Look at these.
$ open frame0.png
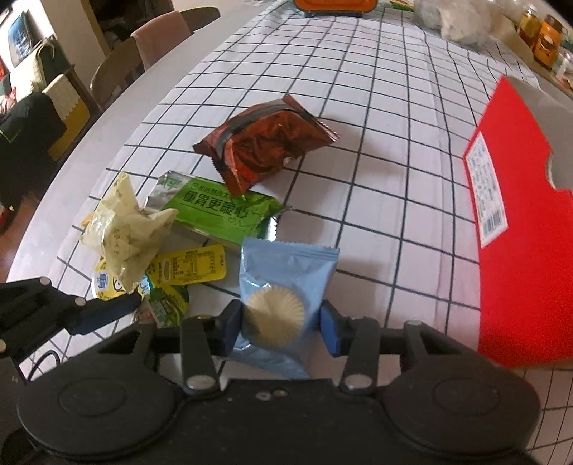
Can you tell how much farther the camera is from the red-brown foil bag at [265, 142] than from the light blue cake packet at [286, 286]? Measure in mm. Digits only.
54
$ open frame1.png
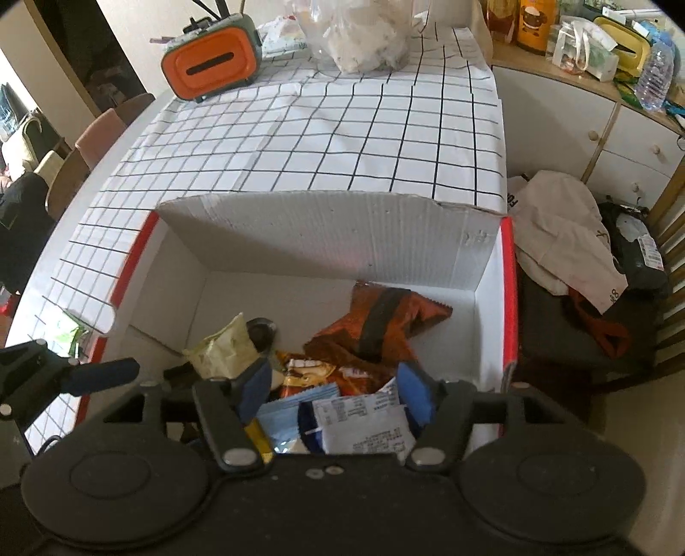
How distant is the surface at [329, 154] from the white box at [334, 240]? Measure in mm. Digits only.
194
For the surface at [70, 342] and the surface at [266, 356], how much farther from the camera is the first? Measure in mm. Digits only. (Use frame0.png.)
42
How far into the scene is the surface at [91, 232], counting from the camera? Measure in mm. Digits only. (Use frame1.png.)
423
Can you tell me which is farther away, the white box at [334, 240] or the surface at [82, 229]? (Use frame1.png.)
surface at [82, 229]
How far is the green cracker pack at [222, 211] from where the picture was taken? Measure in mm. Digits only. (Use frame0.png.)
187
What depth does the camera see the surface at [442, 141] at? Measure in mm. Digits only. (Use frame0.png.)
229
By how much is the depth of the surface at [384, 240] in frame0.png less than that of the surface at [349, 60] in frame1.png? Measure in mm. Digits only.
254
